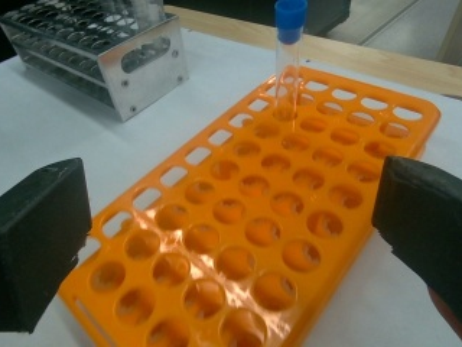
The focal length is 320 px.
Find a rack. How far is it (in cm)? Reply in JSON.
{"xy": [250, 210], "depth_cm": 17.1}
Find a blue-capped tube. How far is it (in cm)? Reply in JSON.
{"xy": [289, 49], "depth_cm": 17.8}
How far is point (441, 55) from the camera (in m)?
1.32
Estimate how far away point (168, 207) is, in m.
0.18
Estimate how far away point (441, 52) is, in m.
1.31
